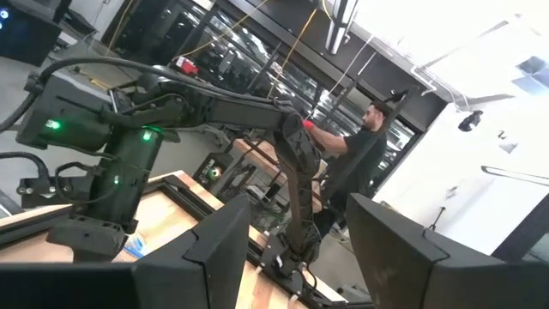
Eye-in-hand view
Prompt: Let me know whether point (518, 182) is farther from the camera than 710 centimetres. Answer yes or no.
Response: No

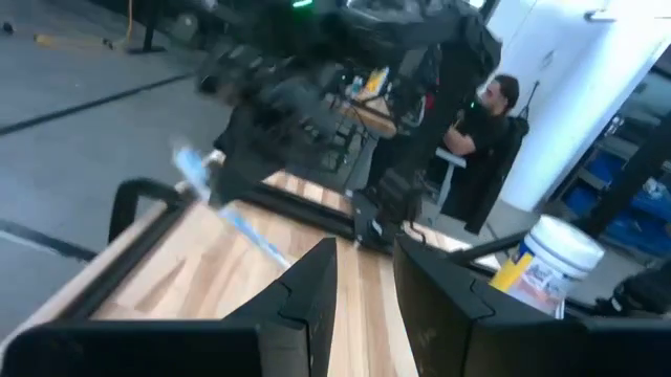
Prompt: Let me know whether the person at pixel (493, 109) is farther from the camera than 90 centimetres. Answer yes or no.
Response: Yes

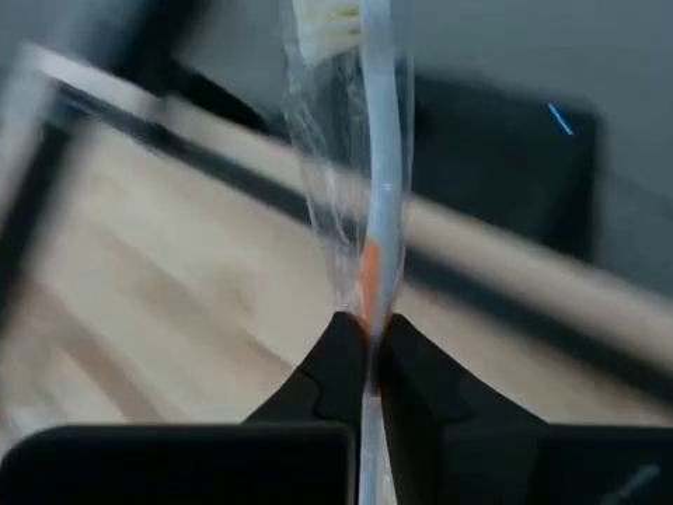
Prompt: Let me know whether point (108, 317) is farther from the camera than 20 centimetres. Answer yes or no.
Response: Yes

